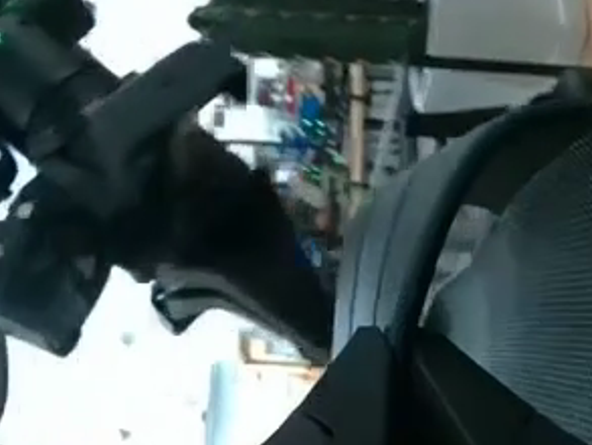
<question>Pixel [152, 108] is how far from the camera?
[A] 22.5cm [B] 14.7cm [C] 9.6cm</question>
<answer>A</answer>
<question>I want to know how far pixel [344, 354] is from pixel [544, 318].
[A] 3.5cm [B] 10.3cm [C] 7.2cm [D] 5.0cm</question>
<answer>D</answer>
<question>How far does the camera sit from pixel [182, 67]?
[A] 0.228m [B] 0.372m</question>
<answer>A</answer>
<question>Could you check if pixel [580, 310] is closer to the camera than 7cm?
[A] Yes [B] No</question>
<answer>B</answer>
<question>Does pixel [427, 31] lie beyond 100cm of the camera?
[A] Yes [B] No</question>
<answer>B</answer>
